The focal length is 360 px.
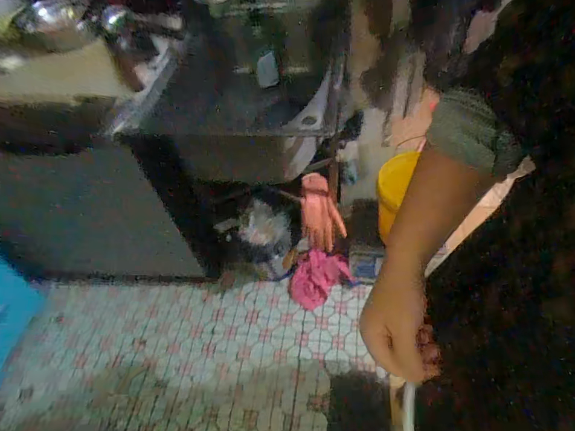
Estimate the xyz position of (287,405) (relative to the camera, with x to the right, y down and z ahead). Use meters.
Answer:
(0.001, 0.633, 1.198)

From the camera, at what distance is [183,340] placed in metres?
1.29

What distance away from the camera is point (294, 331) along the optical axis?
131.4 centimetres

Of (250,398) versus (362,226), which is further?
(362,226)

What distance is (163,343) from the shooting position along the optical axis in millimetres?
1299

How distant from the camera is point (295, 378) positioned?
123.5cm

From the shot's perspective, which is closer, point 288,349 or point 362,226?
point 288,349

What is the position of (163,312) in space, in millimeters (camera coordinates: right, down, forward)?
(-458, 359, 1383)

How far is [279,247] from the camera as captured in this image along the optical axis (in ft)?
4.00

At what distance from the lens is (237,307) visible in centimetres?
136.3

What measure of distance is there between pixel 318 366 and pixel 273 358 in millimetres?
165

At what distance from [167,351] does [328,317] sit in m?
0.58

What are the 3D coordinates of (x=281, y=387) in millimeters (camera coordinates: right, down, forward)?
(-21, 579, 1219)

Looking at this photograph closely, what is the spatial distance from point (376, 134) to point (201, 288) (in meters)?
0.85

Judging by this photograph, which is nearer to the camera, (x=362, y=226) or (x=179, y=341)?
(x=179, y=341)

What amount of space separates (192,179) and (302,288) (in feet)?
1.80

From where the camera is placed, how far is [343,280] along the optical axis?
1.34 m

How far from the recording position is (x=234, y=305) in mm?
1361

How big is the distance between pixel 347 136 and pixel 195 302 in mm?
837

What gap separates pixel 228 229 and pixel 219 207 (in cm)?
7.8

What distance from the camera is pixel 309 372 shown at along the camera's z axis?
1.26 m
